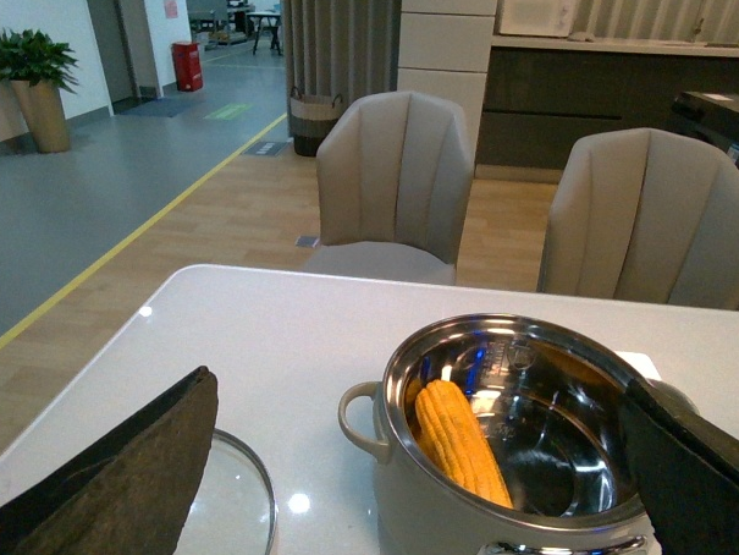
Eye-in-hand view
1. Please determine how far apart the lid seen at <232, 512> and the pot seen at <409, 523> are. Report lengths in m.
~0.177 metres.
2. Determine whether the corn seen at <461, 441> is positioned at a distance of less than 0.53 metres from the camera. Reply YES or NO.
YES.
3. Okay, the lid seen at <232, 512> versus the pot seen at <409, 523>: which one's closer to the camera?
The pot.
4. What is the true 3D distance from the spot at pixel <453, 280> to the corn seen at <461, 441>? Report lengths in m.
~1.019 metres.
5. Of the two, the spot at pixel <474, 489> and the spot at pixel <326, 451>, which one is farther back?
The spot at pixel <326, 451>.
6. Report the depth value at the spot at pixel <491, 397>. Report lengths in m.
~0.491 metres.
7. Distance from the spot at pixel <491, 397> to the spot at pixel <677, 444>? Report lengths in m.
~0.426 metres.
